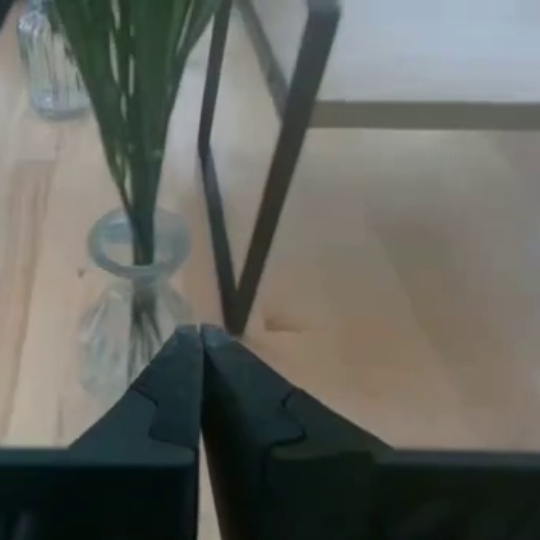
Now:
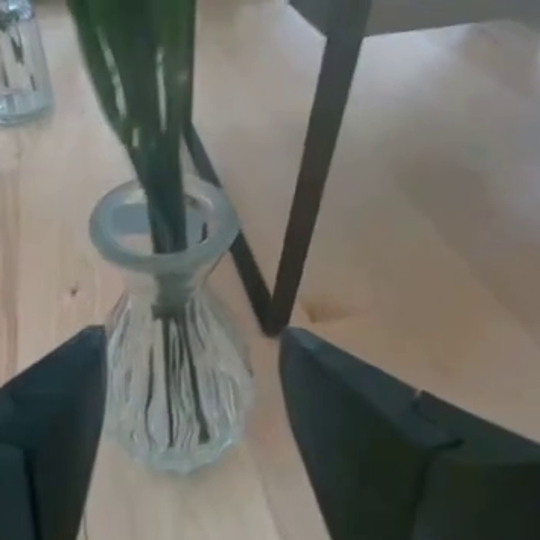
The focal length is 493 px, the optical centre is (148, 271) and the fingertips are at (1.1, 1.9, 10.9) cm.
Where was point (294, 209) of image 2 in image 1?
[253, 238]
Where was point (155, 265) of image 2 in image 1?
[129, 273]
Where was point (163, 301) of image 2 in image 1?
[138, 295]
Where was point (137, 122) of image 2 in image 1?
[130, 169]
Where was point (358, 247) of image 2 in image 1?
[322, 274]
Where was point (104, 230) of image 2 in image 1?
[97, 244]
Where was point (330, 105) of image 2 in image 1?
[283, 168]
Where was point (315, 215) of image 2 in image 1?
[268, 246]
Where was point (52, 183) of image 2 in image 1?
[80, 178]
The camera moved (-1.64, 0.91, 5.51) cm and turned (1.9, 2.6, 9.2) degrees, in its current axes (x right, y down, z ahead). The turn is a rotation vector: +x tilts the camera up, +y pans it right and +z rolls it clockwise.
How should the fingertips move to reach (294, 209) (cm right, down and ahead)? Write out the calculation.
Match in image 1: (253, 238)
Lens distortion: small
With the camera's turn undone = (253, 238) rotated by (-1.9, -2.6, -9.2) degrees = (224, 240)
Parallax in x = 224 - 294 = -70 px
Pixels from centre = 224 - 148 = 76 px
Depth = (focal length * move right - pixels from centre * move ahead) / parallax = (493 * (-1.64) - 76 * 5.51) / (-70) = (-808.52 - 418.76) / (-70) = -1227.28 / (-70) = 17.5 cm
Right of the camera = (x - centre x) * depth / focal length = (294 - 148) * 17.5 / 493 = 5.2 cm
Down from the camera = (y - centre y) * depth / focal length = (209 - 271) * 17.5 / 493 = -2.2 cm
From the fingertips = (right, down, depth) - fingertips = (5.2, -2.2, 17.5) - (1.1, 1.9, 10.9) = (4.1, -4.1, 6.6) cm
Is that point where the fingertips would close? no
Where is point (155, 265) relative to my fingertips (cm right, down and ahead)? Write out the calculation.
Match in image 1: (129, 273)
Lens distortion: small
With the camera's turn undone = (129, 273) rotated by (-1.9, -2.6, -9.2) degrees = (108, 294)
Parallax in x = 108 - 155 = -47 px
Pixels from centre = 108 - 148 = -40 px
Depth = (focal length * move right - pixels from centre * move ahead) / parallax = (493 * (-1.64) - (-40) * 5.51) / (-47) = (-808.52 - (-220.4)) / (-47) = -588.12 / (-47) = 12.5 cm
Right of the camera = (x - centre x) * depth / focal length = (155 - 148) * 12.5 / 493 = 0.2 cm
Down from the camera = (y - centre y) * depth / focal length = (265 - 271) * 12.5 / 493 = -0.2 cm
From the fingertips = (right, down, depth) - fingertips = (0.2, -0.2, 12.5) - (1.1, 1.9, 10.9) = (-0.9, -2.1, 1.6) cm
Is that point where the fingertips would close? no
